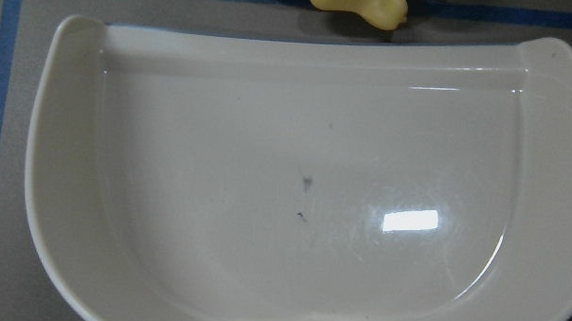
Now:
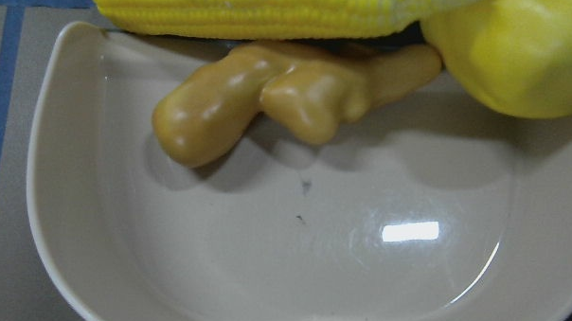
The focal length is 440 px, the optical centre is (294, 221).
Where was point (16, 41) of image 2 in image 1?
[15, 22]
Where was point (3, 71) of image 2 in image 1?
[1, 53]
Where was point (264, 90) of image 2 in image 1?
moved
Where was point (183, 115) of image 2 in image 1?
moved
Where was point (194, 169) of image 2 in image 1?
moved
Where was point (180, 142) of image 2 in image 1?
moved
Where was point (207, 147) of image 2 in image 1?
moved
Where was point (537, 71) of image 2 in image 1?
moved
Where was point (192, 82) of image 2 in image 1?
moved
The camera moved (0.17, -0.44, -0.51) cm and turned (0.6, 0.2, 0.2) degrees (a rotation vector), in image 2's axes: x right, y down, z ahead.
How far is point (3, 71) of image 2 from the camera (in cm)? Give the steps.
Match in image 1: (1, 53)
Lens distortion: small
With the camera's turn undone = (1, 53) rotated by (-0.6, -0.2, -0.2) degrees = (-1, 59)
Parallax in y = 59 - 71 = -12 px
Pixels from centre = 59 - 221 = -162 px
Depth = (focal length * move down - pixels from centre * move ahead) / parallax = (440 * (-0.44) - (-162) * (-0.51)) / (-12) = (-193.6 - 82.62) / (-12) = -276.22 / (-12) = 23.0 cm
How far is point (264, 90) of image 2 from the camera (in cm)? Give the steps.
Match in image 1: it moved, so can't triangulate
Depth ~ 19.0 cm
